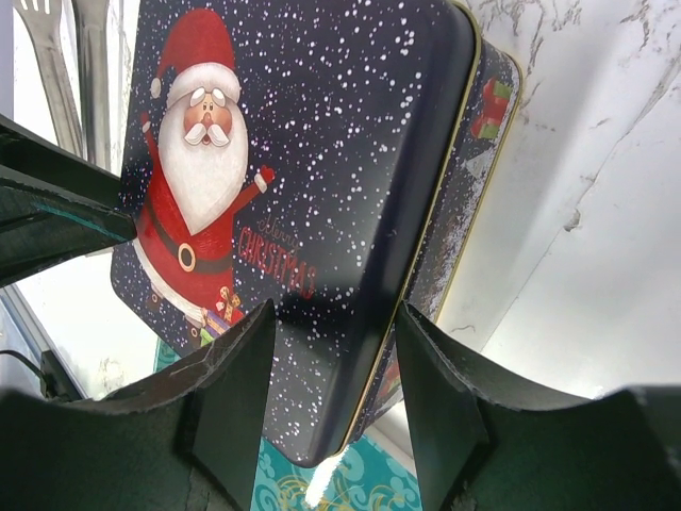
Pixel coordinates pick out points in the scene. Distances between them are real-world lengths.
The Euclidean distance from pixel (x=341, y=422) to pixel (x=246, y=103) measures 12.0 cm.
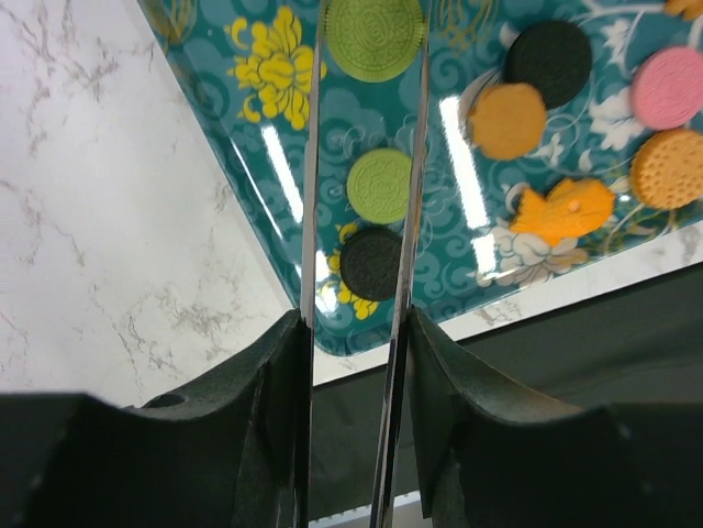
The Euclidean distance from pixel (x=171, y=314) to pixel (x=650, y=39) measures 33.6 cm.
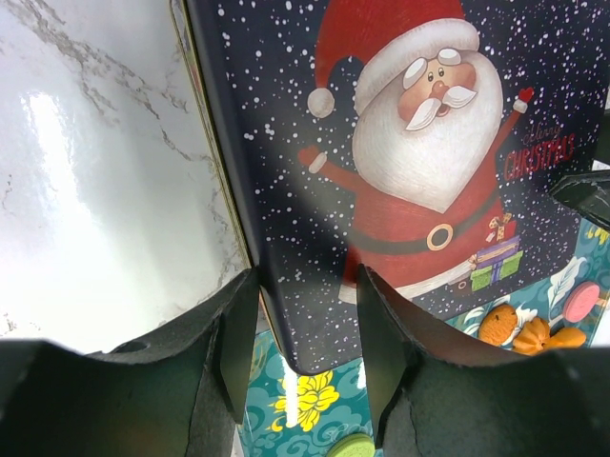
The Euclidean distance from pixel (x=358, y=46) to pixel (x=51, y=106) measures 11.6 cm.
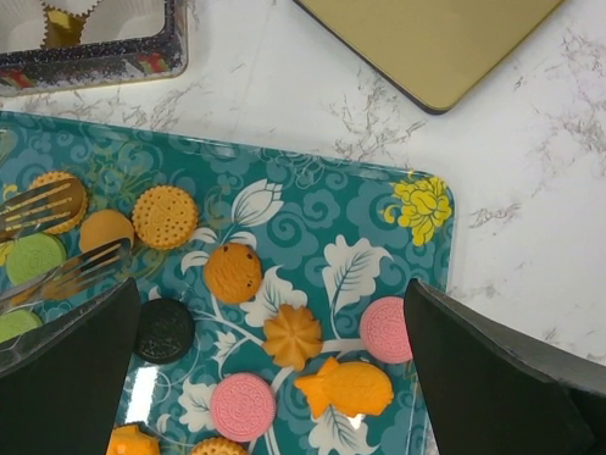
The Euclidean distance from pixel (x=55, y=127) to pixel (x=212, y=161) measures 13.1 cm.
